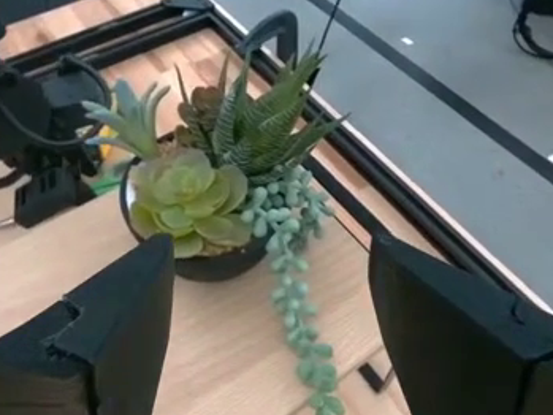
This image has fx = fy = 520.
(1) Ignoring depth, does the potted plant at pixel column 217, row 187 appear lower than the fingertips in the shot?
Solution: No.
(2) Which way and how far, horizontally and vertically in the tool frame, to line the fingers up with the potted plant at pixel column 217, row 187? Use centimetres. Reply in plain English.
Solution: It's 1.6 cm left and 5.8 cm down in the gripper's frame.
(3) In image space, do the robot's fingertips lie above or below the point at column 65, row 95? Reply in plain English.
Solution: The robot's fingertips appear below the point at column 65, row 95 in the picture.
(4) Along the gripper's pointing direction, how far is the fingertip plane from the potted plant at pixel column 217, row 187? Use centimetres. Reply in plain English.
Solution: Around 17.2 cm forward.
